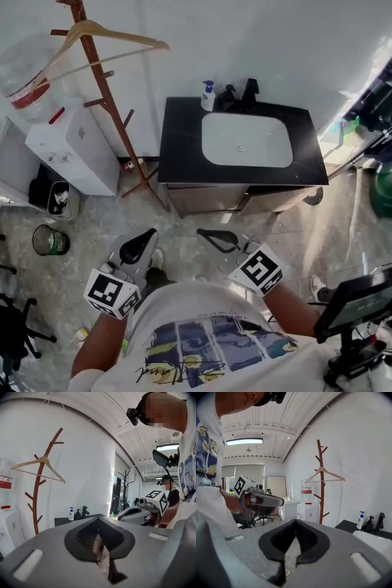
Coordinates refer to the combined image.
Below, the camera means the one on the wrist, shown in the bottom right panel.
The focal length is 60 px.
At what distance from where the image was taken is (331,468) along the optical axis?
0.700m

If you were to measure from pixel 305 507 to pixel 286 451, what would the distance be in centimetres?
253.3

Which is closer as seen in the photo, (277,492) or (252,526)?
(252,526)

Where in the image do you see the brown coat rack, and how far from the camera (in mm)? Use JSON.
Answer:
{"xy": [322, 488], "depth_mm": 559}

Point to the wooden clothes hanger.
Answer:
(324, 475)

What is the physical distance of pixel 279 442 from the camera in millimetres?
1863

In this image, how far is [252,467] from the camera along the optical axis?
273.9 centimetres

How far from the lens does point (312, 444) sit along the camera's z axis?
1.039 metres

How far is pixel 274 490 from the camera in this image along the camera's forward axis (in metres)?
2.667

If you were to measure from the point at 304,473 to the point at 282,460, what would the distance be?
7.717ft

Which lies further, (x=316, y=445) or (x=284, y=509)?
(x=284, y=509)

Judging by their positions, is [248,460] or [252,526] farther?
[248,460]

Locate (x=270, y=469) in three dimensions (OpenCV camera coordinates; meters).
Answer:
(-1.323, -1.149, 2.983)

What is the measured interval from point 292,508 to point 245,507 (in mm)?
1466

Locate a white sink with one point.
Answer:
(374,543)

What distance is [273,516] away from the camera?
7.180 feet

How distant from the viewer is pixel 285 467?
286.4 centimetres

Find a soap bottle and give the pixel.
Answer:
(359,520)

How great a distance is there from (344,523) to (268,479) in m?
2.938

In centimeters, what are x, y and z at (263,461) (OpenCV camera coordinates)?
(-173.3, -161.5, 285.4)

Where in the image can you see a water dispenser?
[307,510]
